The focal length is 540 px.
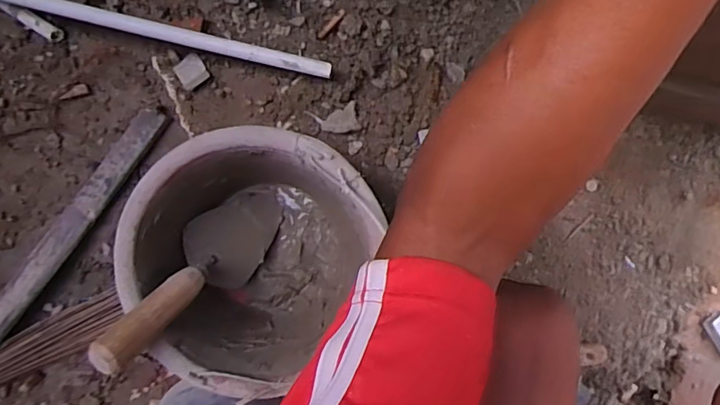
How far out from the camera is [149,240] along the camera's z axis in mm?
517

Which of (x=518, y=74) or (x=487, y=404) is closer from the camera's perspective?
(x=518, y=74)

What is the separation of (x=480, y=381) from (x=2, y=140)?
0.632 meters

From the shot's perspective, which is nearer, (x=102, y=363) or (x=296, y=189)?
(x=102, y=363)

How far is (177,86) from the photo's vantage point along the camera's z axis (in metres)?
0.635

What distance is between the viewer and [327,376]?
24.7 cm

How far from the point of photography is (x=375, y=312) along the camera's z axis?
0.254m

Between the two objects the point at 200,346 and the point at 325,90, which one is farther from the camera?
the point at 325,90

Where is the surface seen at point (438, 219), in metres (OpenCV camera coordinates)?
(0.039, 0.008, 0.263)

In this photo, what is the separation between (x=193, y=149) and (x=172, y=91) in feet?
0.584

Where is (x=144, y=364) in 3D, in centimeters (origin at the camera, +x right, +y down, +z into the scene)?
(-26.4, 19.9, 65.9)

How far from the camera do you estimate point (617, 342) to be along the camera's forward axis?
26.76 inches

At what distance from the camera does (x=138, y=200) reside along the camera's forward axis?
0.494 metres

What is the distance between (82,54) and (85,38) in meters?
0.019

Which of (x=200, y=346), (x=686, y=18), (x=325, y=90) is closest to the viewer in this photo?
(x=686, y=18)

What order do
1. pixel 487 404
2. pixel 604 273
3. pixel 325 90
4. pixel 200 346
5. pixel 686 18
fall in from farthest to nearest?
pixel 604 273, pixel 325 90, pixel 200 346, pixel 487 404, pixel 686 18

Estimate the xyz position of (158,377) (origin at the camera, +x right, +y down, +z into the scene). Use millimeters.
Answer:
(-246, 214, 658)

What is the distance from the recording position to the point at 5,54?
631mm

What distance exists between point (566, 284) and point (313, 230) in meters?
0.321

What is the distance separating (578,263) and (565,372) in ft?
0.887

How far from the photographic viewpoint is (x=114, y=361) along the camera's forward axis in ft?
1.434

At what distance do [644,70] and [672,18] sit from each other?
0.024 meters

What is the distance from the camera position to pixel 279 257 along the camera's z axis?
644 millimetres
